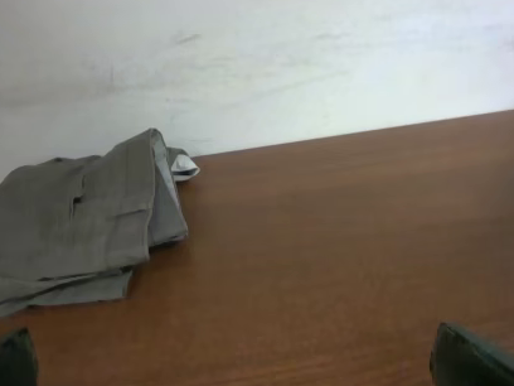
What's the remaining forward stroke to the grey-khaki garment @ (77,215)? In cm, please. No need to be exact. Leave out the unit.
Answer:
32
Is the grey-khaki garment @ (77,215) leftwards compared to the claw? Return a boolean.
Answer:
True
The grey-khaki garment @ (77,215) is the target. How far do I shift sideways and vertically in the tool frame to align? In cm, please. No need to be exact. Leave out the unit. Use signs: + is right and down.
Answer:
[-17, 13]
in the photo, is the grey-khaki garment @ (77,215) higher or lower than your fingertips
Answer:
Higher
